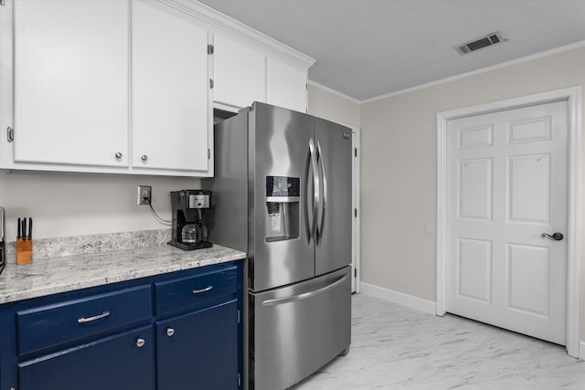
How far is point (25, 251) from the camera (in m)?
1.51
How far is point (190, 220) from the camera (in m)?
1.90
